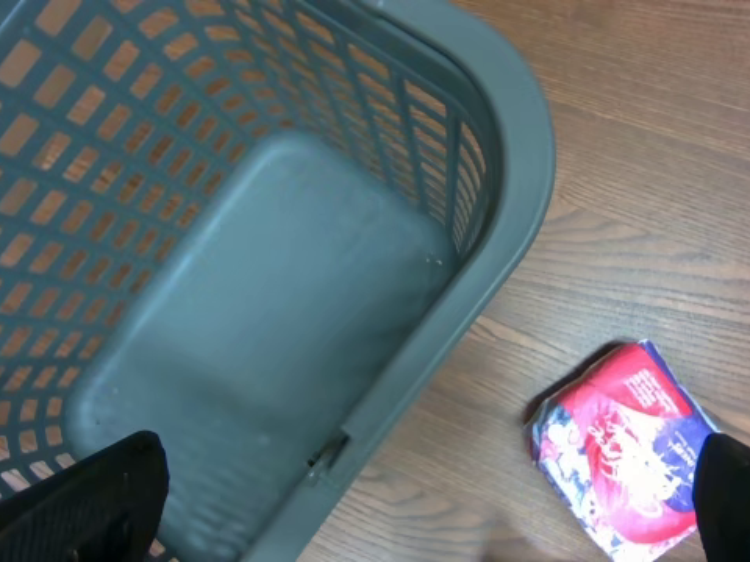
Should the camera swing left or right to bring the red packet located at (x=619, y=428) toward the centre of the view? right
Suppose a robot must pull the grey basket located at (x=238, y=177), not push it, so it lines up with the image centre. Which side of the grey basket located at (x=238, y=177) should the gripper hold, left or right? right
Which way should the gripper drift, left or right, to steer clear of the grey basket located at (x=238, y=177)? right
